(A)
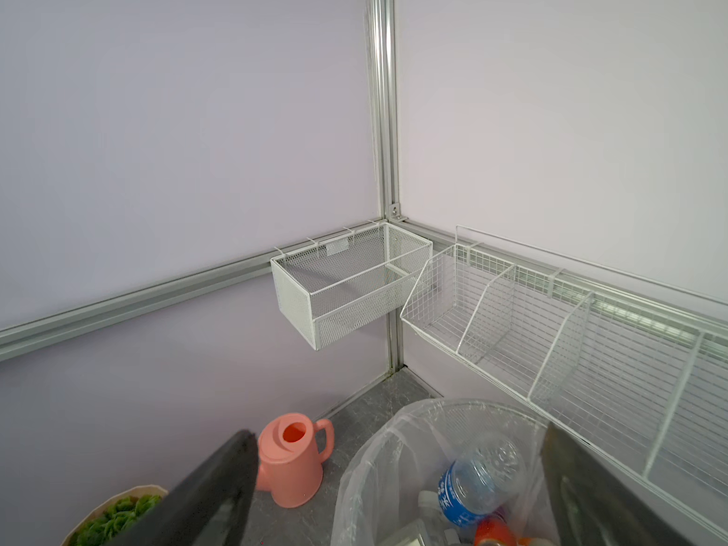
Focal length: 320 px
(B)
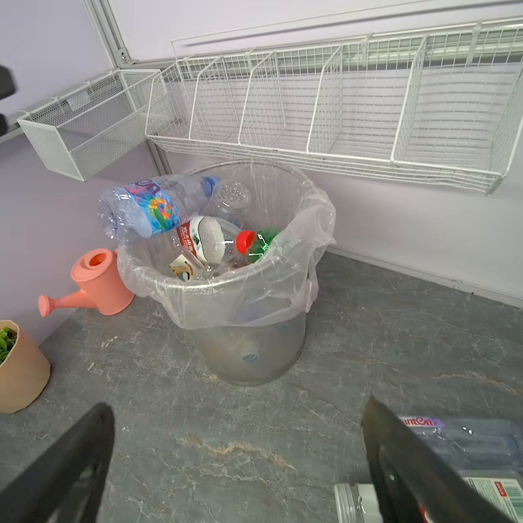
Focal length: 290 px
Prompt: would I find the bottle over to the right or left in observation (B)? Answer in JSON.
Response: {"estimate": "left"}

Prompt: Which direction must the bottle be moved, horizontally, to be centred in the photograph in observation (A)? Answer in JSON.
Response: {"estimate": "left"}

